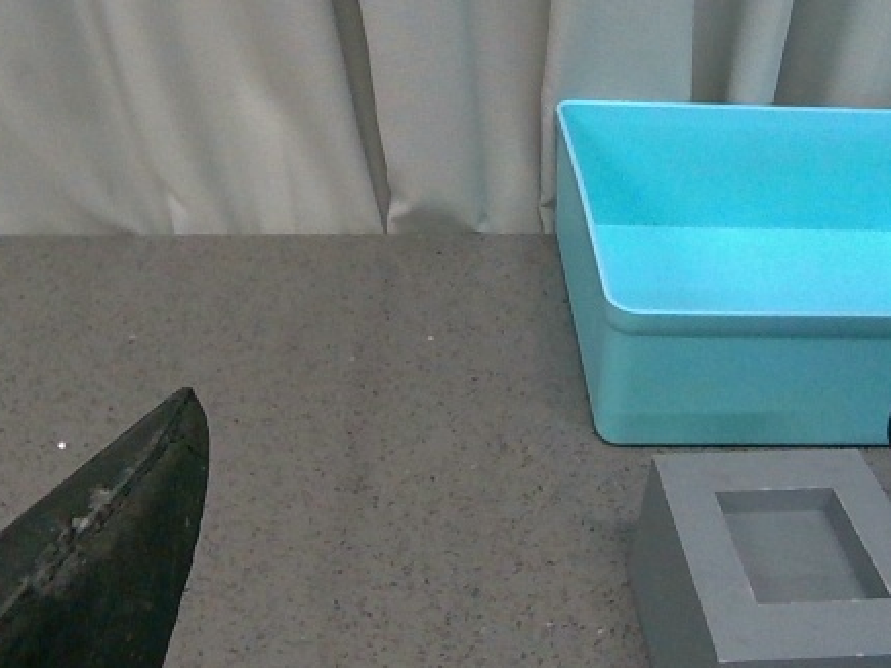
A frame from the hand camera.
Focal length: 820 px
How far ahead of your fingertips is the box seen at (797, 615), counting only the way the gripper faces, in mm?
Roughly 104 millimetres ahead of the tips.

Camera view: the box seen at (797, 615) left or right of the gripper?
Going by the photo, right.

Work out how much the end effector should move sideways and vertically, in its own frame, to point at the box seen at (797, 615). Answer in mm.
It's 107 millimetres to the right and 183 millimetres down.

